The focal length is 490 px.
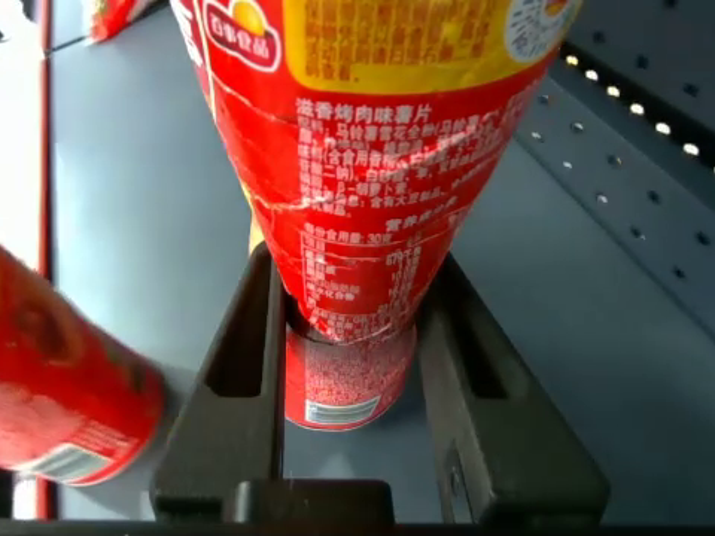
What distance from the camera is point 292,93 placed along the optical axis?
55 mm

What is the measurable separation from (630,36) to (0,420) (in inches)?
10.61

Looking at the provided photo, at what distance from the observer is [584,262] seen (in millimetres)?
240

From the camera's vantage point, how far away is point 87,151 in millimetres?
348

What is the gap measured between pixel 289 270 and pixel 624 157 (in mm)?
186

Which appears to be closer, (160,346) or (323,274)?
(323,274)

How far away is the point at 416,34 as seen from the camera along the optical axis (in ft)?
0.16

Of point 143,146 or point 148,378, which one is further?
point 143,146

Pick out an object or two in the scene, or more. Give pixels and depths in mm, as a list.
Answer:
- can (353, 224): 73 mm

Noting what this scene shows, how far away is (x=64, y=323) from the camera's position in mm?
169

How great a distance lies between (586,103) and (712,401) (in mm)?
135

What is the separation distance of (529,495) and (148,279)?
0.25 meters

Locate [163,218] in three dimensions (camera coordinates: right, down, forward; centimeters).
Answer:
(-12.4, -3.2, 29.7)

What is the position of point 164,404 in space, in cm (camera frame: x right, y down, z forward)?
(-9.5, 6.7, 23.0)

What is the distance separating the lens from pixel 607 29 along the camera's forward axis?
0.691 ft

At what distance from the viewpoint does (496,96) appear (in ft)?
0.19

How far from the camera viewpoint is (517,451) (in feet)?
0.25
